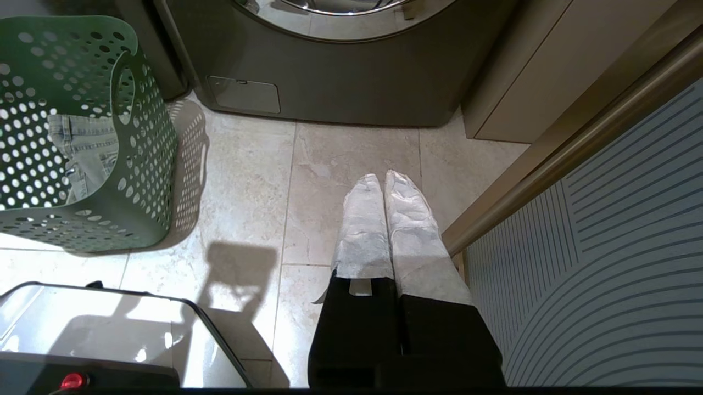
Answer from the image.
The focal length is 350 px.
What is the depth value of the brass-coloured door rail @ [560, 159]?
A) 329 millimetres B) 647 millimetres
A
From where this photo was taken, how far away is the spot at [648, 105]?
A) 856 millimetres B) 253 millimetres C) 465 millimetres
B
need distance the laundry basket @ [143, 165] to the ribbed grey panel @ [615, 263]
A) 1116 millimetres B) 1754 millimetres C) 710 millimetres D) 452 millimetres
C
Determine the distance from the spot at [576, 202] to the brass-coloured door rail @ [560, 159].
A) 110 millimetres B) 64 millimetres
A
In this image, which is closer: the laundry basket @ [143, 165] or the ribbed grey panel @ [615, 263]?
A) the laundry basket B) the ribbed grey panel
B
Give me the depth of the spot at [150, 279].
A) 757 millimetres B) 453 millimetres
A
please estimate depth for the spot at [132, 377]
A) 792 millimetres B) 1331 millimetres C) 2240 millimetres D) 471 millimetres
D
